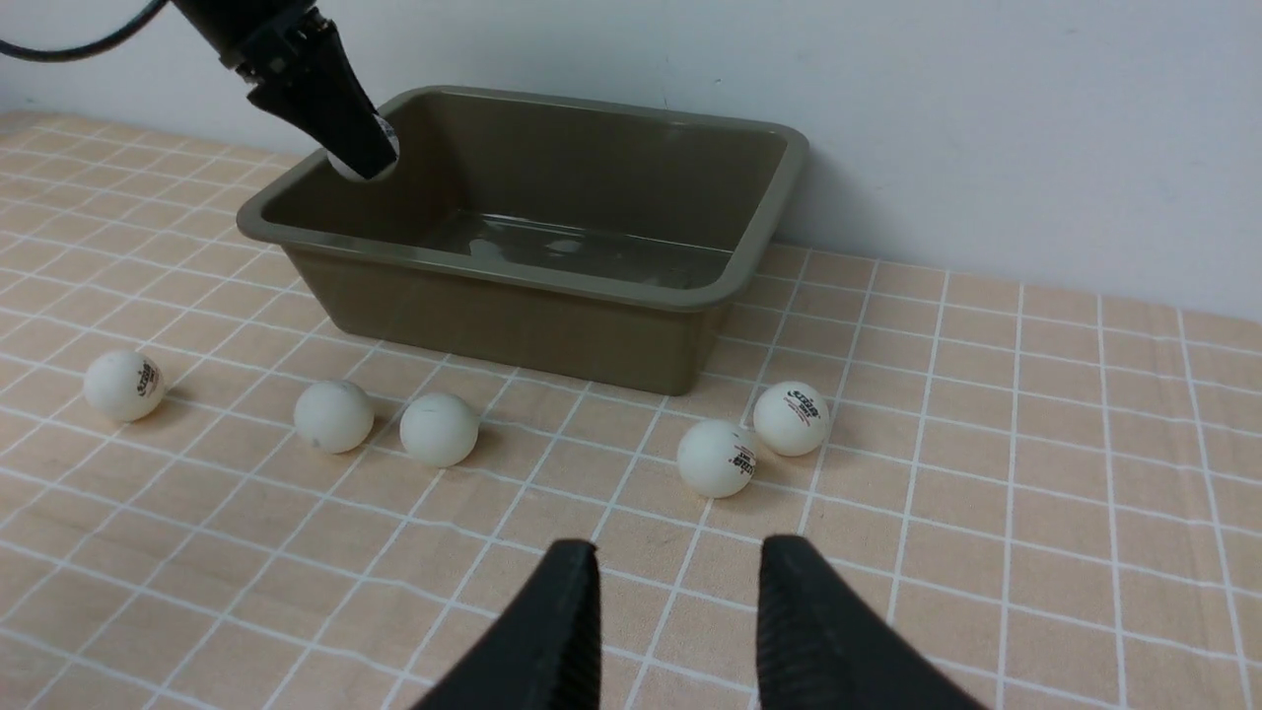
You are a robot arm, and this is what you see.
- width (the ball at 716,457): 4.0 centimetres
